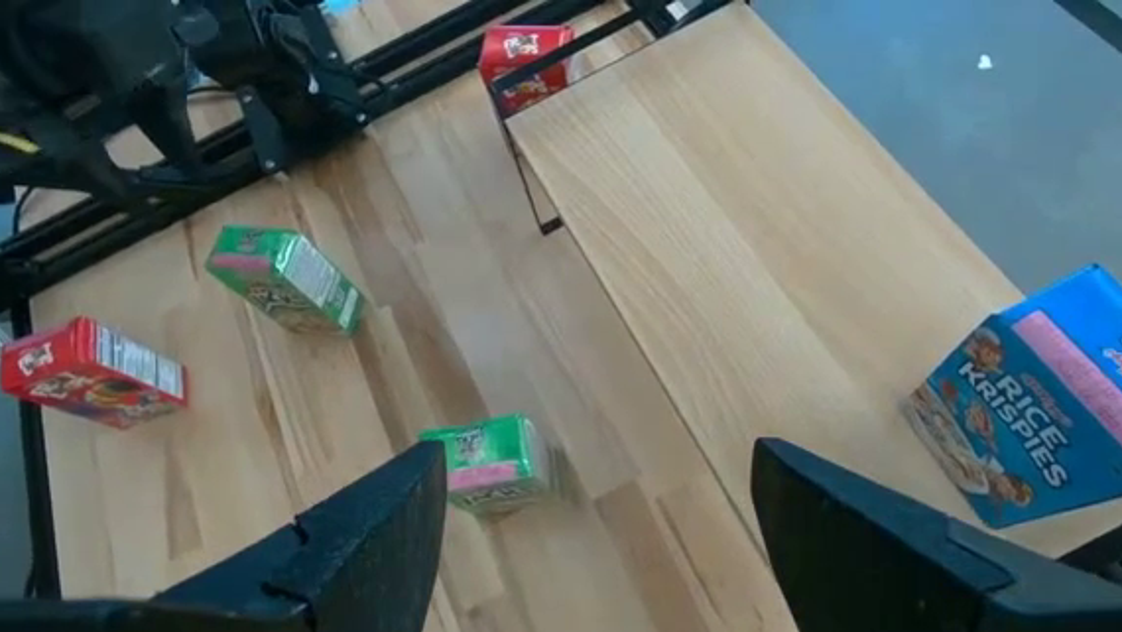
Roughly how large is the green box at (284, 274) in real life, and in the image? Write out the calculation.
Physical size ≈ 13.4 cm
Endpoints: (222, 230), (355, 325)
Apparent size = sqrt((355 - 222)^2 + (325 - 230)^2) = 163 px
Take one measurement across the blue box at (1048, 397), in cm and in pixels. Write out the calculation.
Physical size ≈ 7.2 cm
Endpoints: (1006, 312), (1100, 501)
Apparent size = sqrt((1100 - 1006)^2 + (501 - 312)^2) = 211 px
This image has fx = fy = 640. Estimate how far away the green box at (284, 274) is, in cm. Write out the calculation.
Distance = focal length * physical size / apparent size = 640 * 13.4 / 163 = 52.6 cm
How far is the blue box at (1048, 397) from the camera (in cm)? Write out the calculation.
Distance = focal length * physical size / apparent size = 640 * 7.2 / 211 = 21.8 cm
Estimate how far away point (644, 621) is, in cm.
45.9
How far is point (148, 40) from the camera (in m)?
0.332
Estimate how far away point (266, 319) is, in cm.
61.9
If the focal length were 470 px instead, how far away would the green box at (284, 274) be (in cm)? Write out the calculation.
Distance = focal length * physical size / apparent size = 470 * 13.4 / 163 = 38.6 cm
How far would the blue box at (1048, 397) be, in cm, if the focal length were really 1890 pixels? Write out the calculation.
Distance = focal length * physical size / apparent size = 1890 * 7.2 / 211 = 64.5 cm
